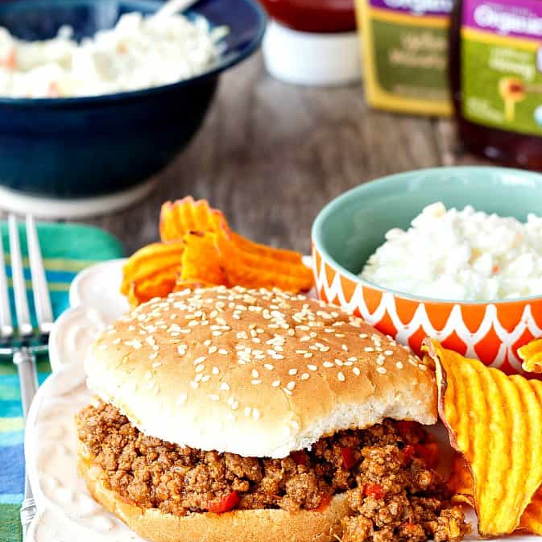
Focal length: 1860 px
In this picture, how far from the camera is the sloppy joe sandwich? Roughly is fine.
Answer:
The camera sees the sloppy joe sandwich at a depth of 22in.
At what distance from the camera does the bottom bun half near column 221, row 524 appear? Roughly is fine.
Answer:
The bottom bun half near column 221, row 524 lies at roughly 22in from the camera.
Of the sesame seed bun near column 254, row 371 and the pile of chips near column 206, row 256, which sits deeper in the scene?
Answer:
Between the sesame seed bun near column 254, row 371 and the pile of chips near column 206, row 256, the one lying at greater depth is the pile of chips.
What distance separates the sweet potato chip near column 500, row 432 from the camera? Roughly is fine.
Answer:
Relative to the camera, the sweet potato chip near column 500, row 432 sits at a depth of 22in.
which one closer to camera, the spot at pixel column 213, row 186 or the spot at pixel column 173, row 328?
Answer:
Comparing how far the spot at pixel column 213, row 186 and the spot at pixel column 173, row 328 are from the camera, the nearer is the spot at pixel column 173, row 328.
